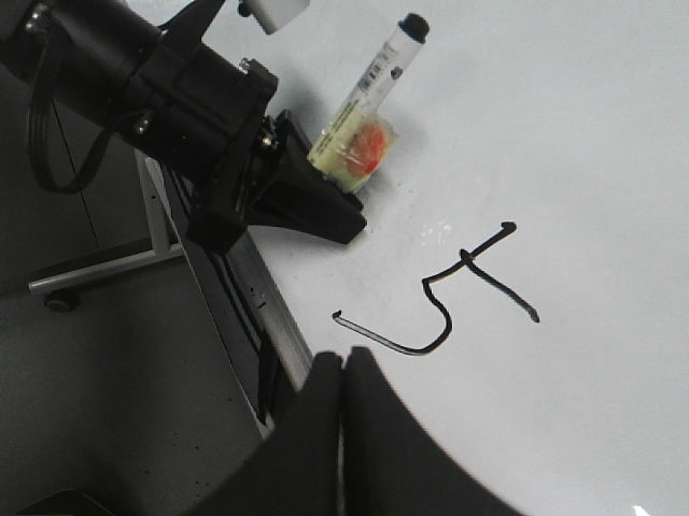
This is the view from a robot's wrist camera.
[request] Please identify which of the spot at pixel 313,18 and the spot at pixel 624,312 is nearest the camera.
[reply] spot at pixel 624,312
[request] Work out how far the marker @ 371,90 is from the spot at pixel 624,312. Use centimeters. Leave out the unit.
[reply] 15.6
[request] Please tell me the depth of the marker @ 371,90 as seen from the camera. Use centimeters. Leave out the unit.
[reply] 26.1
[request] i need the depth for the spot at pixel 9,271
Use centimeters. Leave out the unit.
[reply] 127.4
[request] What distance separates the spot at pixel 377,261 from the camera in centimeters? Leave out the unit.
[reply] 31.1
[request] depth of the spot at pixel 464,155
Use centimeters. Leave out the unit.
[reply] 29.7
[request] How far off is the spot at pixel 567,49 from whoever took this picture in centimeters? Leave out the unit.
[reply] 27.9
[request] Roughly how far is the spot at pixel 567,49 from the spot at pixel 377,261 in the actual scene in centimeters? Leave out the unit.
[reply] 15.2
